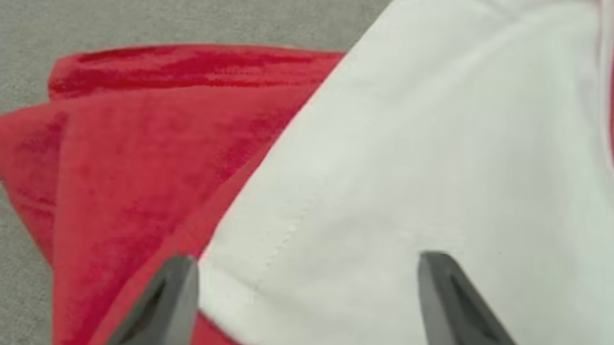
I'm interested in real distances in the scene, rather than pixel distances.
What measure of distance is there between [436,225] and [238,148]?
2.66 inches

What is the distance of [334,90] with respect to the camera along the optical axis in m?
0.15

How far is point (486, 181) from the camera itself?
0.14 m

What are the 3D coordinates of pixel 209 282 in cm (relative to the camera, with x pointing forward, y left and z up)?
(13.5, 2.4, -2.8)

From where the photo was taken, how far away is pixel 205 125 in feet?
0.58

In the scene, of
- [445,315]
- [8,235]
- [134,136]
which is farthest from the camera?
[8,235]

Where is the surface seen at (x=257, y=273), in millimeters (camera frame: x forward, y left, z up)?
(134, 12, -25)

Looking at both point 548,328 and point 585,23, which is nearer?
point 548,328

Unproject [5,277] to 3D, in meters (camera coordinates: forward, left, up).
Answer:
(0.186, 0.106, -0.037)

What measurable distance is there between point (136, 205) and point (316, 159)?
0.182 feet

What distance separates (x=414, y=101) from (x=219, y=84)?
10.8 centimetres

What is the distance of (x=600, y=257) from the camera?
119 millimetres

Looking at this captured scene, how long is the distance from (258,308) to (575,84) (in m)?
0.10

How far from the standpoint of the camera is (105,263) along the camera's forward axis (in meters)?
0.15

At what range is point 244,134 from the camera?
0.17 meters

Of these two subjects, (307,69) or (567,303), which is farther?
(307,69)

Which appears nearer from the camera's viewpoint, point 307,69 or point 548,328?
point 548,328

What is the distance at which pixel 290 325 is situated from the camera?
0.13m

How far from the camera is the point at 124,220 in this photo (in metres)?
0.15

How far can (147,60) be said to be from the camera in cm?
23.8

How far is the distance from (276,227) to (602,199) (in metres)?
0.08

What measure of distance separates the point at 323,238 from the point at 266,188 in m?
0.02

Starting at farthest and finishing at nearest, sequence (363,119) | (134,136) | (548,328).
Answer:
(134,136) > (363,119) > (548,328)
